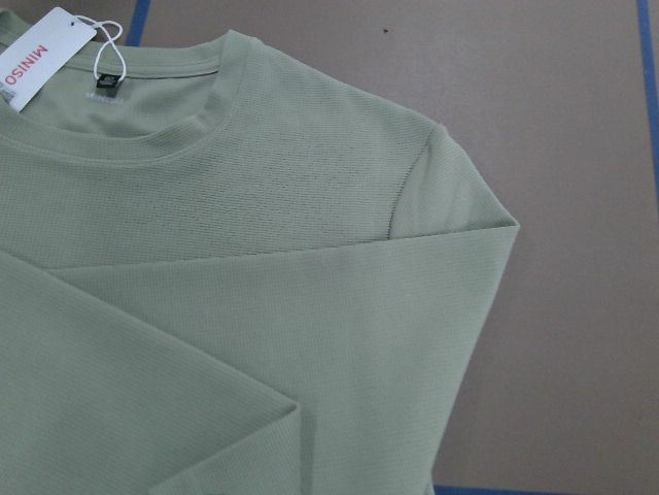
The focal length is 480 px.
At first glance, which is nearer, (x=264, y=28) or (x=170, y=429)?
(x=170, y=429)

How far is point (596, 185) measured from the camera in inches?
13.74

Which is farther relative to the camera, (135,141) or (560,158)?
(560,158)

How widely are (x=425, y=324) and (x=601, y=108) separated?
8.86 inches

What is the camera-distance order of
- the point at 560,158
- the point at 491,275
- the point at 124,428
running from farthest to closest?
the point at 560,158 > the point at 491,275 > the point at 124,428

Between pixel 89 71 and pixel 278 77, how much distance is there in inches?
5.31

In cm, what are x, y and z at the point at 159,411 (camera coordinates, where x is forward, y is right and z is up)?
(27.6, -10.0, -9.6)

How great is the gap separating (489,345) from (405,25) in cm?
25.1

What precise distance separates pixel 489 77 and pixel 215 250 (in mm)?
245

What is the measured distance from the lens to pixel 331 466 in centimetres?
27.9

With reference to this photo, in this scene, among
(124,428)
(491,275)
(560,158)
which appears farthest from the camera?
(560,158)

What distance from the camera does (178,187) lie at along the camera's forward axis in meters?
0.32

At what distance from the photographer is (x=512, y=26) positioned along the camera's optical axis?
1.258 feet

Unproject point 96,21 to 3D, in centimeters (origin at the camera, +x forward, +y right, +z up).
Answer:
(35.3, -17.4, 16.7)

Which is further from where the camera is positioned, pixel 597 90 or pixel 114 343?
pixel 597 90

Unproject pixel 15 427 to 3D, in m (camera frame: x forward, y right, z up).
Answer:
(0.268, -0.178, -0.102)

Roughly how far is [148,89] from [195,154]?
0.204ft

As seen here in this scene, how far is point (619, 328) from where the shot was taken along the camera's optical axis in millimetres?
320

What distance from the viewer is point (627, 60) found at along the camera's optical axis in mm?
383

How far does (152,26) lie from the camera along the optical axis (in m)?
0.35

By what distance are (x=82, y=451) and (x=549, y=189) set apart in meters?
0.34

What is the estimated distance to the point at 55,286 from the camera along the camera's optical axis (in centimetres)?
29.1

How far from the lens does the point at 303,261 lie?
310mm
